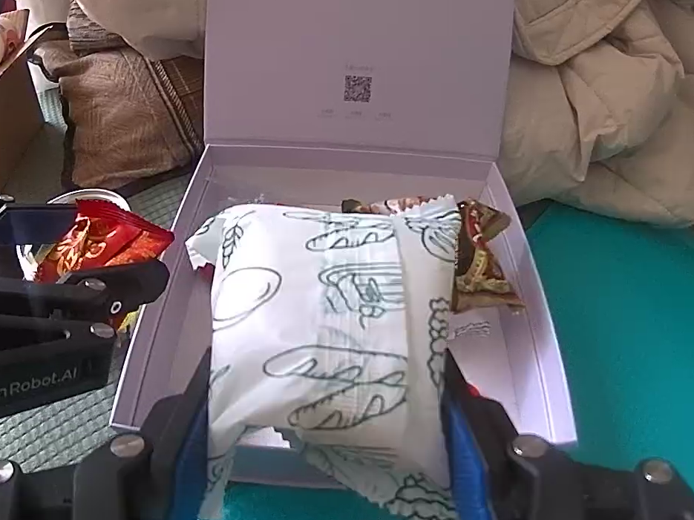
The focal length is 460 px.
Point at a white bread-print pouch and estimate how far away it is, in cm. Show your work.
Position in the image: (331, 334)
Endpoints: (209, 384), (443, 373)
Size in the image = √((443 - 209)² + (384 - 373)²) = 234 px
Physical size ≈ 5.4 cm
Depth = focal length × physical size / size in the image = 460 × 5.4 / 234 = 10.6 cm
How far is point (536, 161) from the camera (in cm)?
33.1
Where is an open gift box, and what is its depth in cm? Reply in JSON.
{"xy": [542, 341], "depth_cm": 22.5}
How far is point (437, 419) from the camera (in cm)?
9.7
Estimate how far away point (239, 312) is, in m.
0.106
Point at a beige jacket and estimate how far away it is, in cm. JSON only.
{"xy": [613, 37], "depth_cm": 33.0}
